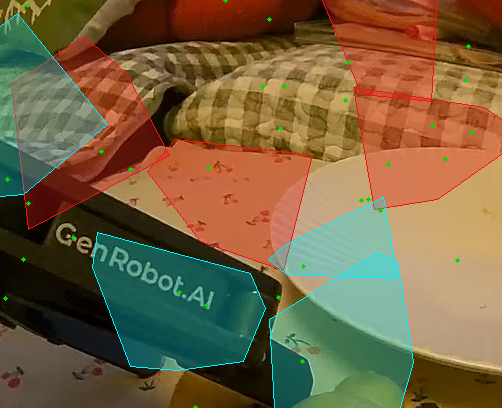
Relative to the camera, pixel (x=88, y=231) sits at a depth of 4in.
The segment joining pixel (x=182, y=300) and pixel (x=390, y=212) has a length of 8in.
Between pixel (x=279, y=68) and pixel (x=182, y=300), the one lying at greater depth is pixel (x=279, y=68).
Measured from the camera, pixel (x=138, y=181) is 16in away.
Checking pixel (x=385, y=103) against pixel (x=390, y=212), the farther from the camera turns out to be pixel (x=385, y=103).
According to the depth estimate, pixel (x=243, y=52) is 24in from the camera.
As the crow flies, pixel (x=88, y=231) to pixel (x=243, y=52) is 22in.
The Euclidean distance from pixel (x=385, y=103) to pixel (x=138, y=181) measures 8in.
